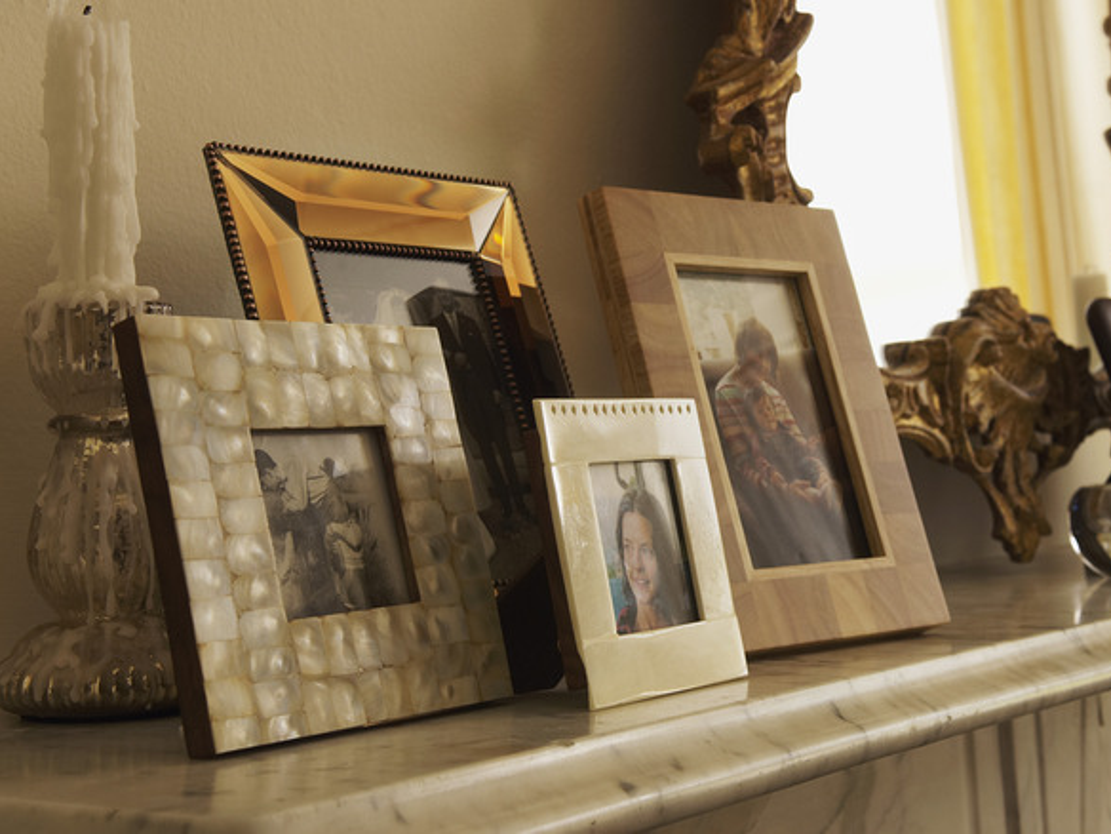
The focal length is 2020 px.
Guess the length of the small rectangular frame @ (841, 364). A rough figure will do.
I make the small rectangular frame @ (841, 364) about 0.24 metres.

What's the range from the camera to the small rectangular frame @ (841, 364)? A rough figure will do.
Close to 1.02 metres.

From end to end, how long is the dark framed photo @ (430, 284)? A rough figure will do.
I make the dark framed photo @ (430, 284) about 0.26 metres.

